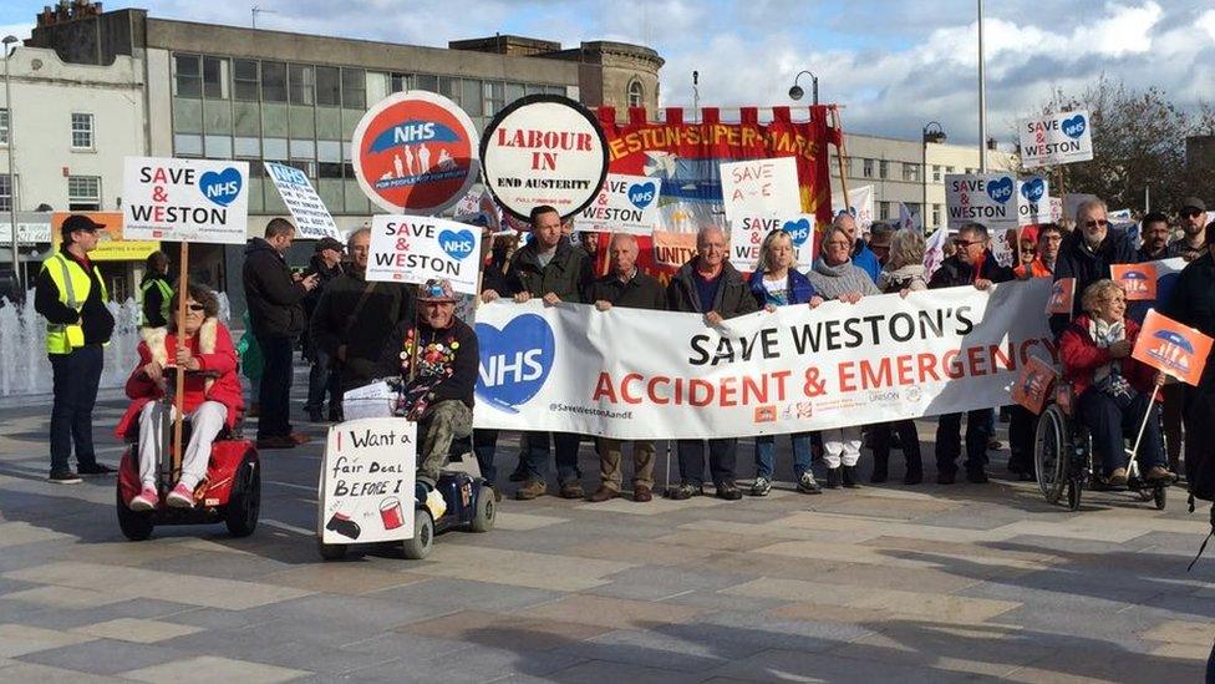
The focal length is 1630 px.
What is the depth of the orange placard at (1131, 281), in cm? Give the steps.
Edge pixels: (1111, 278), (1158, 278)
True size ≈ 34.2 cm
Size in pixels = 1158 - 1111 = 47 px
Depth = focal length × true size / size in pixels = 1630 × 34.2 / 47 = 1186.1 cm
